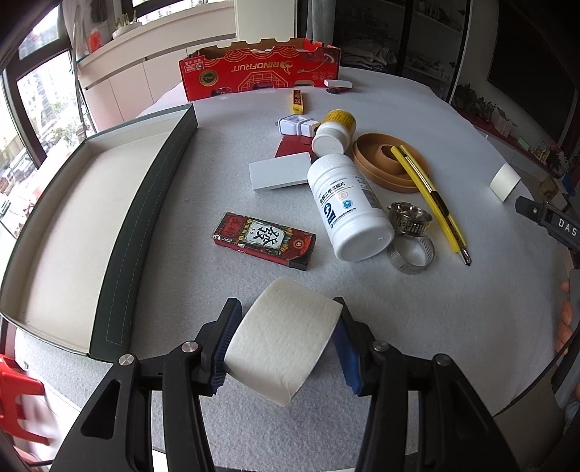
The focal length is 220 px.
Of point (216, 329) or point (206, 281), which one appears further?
point (206, 281)

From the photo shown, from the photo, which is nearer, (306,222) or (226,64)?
(306,222)

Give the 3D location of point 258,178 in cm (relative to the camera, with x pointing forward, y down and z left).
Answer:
(16.7, -5.4, 2.0)

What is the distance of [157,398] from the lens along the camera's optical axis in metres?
0.093

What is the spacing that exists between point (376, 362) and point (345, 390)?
0.044m

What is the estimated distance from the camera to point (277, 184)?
0.166 metres

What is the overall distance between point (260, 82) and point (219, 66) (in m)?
0.082

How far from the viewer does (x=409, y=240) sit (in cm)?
15.1

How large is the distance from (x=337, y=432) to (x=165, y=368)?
0.091 meters

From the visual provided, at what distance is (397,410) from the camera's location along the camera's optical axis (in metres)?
0.045

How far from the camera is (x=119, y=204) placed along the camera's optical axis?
0.169 m

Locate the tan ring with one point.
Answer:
(390, 167)

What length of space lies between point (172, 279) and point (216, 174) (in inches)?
4.15

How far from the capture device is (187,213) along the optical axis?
0.544 ft

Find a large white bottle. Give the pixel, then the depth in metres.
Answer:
[349, 208], 0.118 metres

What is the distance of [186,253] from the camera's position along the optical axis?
0.146m

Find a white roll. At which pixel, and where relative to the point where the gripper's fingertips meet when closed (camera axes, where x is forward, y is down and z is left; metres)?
(283, 337), offset (-0.053, -0.002, 0.000)

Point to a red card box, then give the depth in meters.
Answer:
(264,239), 0.139 meters

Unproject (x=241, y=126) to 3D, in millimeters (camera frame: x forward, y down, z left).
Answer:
(244, -151, 54)

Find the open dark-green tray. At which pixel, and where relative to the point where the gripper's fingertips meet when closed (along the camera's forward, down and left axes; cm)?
(144, 203), offset (0.9, -6.8, 10.4)

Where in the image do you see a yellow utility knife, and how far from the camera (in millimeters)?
(431, 198), 154 millimeters

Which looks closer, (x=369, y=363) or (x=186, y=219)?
(x=369, y=363)

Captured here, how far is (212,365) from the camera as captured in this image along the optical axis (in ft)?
0.225
